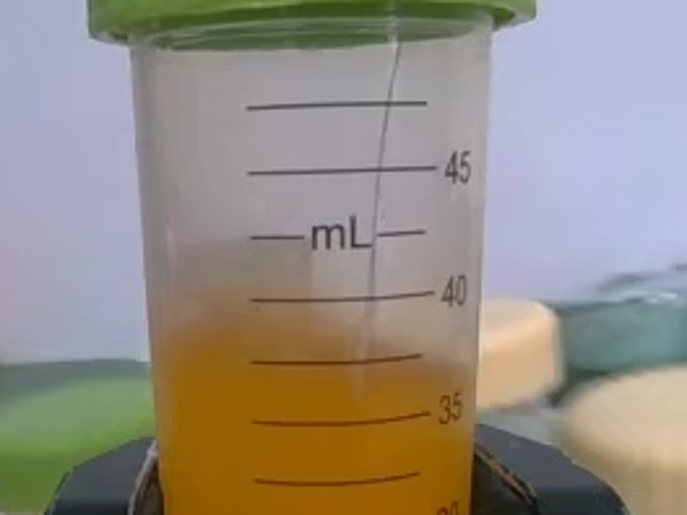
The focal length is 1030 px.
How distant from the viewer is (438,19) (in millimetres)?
77

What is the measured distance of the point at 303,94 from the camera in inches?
2.95

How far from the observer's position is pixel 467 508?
8.6cm

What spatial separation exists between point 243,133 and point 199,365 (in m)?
0.018

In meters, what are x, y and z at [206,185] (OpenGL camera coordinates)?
(-0.010, 0.005, -0.078)

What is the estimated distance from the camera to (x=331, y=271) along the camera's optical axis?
0.251 feet

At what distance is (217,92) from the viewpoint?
0.076 meters

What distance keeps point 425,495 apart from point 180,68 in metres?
0.037

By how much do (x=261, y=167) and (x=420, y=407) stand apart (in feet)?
0.071

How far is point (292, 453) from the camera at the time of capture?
0.078m

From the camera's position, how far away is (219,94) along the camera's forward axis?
76 millimetres

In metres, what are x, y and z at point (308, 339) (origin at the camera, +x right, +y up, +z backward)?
(-0.003, -0.006, -0.077)

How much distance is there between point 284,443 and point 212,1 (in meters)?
0.032

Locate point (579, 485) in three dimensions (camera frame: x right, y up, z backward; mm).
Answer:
(18, -18, -82)

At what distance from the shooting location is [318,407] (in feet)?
0.253

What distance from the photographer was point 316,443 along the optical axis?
0.254ft

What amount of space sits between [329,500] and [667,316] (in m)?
0.410
